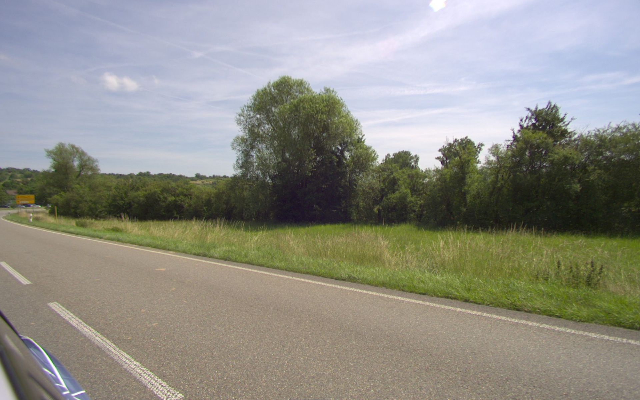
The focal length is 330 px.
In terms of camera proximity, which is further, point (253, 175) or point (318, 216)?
point (253, 175)

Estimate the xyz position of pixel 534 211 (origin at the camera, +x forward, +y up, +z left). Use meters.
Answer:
(23.98, -0.88, -15.79)

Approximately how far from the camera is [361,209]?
32.3m

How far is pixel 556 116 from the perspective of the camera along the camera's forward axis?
80.0ft

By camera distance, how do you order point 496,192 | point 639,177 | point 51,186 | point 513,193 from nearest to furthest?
1. point 639,177
2. point 496,192
3. point 513,193
4. point 51,186

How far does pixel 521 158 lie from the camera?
2377 centimetres

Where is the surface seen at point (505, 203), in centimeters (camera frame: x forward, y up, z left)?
(2453, -36, -1403)

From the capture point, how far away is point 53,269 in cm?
822

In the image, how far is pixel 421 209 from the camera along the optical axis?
31.3 meters

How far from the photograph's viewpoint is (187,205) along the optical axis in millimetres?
48949

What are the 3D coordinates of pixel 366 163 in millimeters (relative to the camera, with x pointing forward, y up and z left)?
(34786, 3607, -5427)

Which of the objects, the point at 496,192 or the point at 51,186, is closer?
the point at 496,192

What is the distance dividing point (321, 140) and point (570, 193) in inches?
811

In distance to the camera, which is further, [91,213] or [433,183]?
[91,213]

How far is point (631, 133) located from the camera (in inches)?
883

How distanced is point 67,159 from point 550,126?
3564 inches

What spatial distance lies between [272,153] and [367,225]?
1392 centimetres

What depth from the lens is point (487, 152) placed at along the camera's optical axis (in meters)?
24.0

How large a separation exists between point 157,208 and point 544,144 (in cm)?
4718

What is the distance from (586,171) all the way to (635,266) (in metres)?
15.1

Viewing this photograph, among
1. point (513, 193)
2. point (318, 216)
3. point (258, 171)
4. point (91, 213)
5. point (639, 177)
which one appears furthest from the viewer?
point (91, 213)

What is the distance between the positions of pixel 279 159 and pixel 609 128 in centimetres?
2806

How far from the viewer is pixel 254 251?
38.2ft
